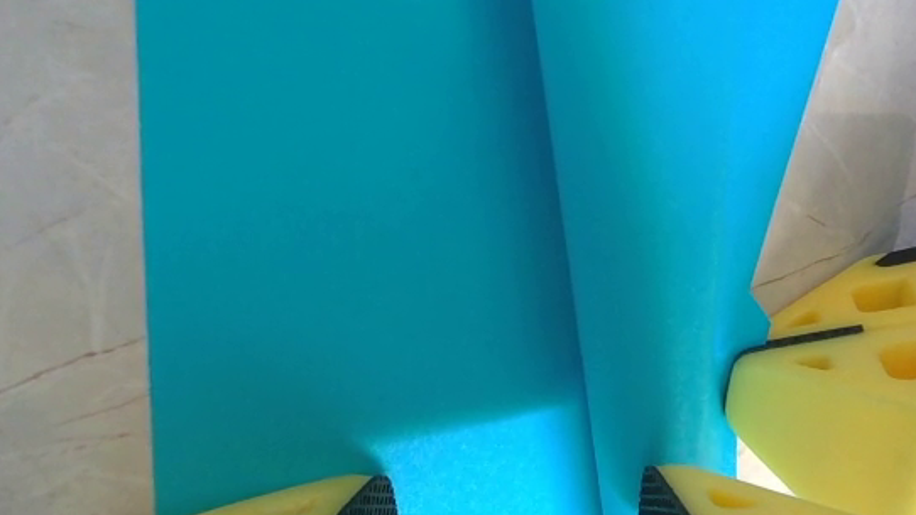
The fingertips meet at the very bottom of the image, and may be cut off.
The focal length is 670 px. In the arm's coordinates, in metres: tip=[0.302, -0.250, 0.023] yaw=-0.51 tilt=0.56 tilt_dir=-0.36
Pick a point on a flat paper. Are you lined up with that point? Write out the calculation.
Flat paper: pixel (342, 178)
Where the gripper would land: (482, 472)
Offset right in the picture ~ -0.017 m
Offset up in the picture ~ 0.048 m
Picture right, in the arm's axes = (cos(yaw), sin(yaw)) = (cos(-0.51), sin(-0.51)) = (0.873, -0.488)
Picture up, in the arm's axes = (-sin(yaw), cos(yaw)) = (0.488, 0.873)
Move = offset right * picture right + offset up * picture up = -0.017 * (0.873, -0.488) + 0.048 * (0.488, 0.873) = (0.009, 0.050) m
Target = tip + move = (0.302, -0.250) + (0.009, 0.050) = (0.311, -0.200) m
Length of the move = sqrt(0.009**2 + 0.050**2) = 0.051 m
Lined up (within 0.02 m)? 0.051 >= 0.02, so no
